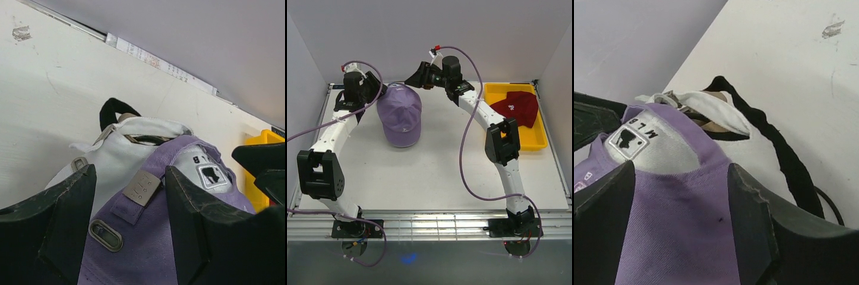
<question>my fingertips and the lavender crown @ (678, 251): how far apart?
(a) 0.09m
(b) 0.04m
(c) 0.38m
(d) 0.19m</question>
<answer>(b) 0.04m</answer>
